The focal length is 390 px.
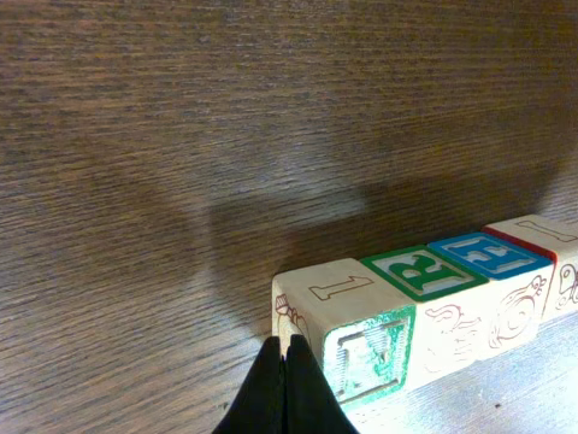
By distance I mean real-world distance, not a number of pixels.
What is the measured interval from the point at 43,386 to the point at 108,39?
8.5 centimetres

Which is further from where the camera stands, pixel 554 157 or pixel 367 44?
pixel 554 157

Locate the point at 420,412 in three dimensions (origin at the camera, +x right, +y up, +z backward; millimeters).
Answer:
(61, -90, -178)

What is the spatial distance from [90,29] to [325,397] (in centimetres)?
8.4

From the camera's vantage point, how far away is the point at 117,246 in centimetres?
9.5

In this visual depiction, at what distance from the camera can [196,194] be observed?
0.100 meters

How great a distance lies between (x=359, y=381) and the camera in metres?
0.102

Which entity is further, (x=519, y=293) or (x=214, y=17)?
(x=519, y=293)

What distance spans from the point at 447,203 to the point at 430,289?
0.044m

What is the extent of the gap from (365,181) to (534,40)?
0.082 m

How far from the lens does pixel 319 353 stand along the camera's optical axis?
95mm

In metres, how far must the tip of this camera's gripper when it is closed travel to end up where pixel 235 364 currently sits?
0.034

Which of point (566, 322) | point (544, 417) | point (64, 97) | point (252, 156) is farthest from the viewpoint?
point (544, 417)

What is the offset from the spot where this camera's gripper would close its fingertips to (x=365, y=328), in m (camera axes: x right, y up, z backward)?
(0.020, 0.006, -0.002)

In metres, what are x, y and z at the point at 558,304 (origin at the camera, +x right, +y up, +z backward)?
(0.096, -0.031, -0.137)

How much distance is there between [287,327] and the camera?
0.110 m

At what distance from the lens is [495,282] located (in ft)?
0.384

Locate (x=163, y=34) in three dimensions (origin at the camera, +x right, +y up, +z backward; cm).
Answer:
(-2.8, 4.0, -8.5)

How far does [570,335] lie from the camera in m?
0.223

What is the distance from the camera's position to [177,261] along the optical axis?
4.06 inches

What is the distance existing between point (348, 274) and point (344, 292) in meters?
0.010

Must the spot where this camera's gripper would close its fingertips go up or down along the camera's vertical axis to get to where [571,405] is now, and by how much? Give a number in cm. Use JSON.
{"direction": "down", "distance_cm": 9.1}

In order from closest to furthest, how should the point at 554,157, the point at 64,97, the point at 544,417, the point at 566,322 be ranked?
the point at 64,97 < the point at 554,157 < the point at 566,322 < the point at 544,417

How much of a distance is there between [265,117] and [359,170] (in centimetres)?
3.5

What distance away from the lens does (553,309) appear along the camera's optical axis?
5.38 inches

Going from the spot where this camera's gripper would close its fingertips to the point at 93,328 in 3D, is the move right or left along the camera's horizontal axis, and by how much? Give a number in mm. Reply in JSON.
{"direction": "left", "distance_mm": 49}

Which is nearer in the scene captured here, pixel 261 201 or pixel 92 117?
pixel 92 117
